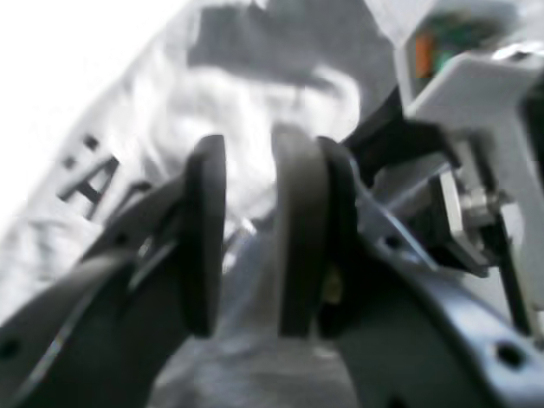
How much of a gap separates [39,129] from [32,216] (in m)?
0.05

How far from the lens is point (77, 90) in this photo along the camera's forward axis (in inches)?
9.97

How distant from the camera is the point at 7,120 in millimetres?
240

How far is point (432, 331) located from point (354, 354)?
0.092 ft

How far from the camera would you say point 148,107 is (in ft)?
0.82

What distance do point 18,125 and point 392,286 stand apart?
0.752 feet

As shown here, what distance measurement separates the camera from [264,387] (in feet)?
0.70

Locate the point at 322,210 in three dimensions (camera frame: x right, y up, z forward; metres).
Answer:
(0.010, -0.001, 0.091)

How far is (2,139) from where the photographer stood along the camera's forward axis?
23.6 centimetres

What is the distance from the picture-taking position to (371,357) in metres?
0.09

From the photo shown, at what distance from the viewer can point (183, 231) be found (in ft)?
0.30

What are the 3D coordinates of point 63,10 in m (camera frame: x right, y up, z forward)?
(-0.120, 0.111, 0.265)

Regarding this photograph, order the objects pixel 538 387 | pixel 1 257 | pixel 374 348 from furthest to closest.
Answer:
1. pixel 1 257
2. pixel 374 348
3. pixel 538 387

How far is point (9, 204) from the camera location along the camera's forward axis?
229 millimetres

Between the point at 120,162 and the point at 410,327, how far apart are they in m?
0.20

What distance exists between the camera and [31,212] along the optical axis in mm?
228

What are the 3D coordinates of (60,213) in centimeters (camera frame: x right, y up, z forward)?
(-10.5, -0.5, 22.9)

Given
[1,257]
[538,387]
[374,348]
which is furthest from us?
[1,257]

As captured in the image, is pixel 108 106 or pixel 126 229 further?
pixel 108 106

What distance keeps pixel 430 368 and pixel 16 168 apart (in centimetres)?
22.9

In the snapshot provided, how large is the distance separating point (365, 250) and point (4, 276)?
200mm

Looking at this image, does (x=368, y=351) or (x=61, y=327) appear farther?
(x=368, y=351)

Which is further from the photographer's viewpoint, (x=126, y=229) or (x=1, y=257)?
(x=1, y=257)
